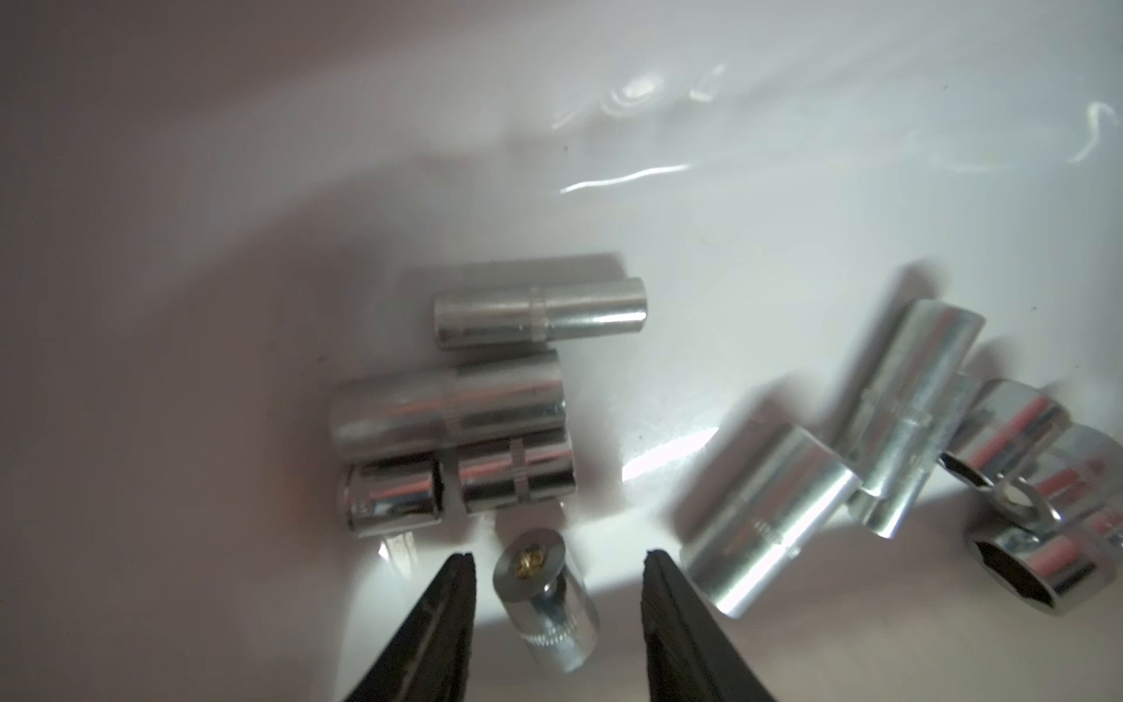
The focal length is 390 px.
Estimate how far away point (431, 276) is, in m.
0.087
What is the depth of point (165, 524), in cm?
9.8
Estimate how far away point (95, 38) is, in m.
0.072
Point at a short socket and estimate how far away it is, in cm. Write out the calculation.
Pixel: (540, 588)
Edges: (516, 539), (579, 665)
Apparent span = √((579 - 516)² + (665 - 539)²) = 141 px
Physical span ≈ 3.7 cm
Distance from the camera = focal length · physical span / apparent span = 390 · 3.7 / 141 = 10.2 cm
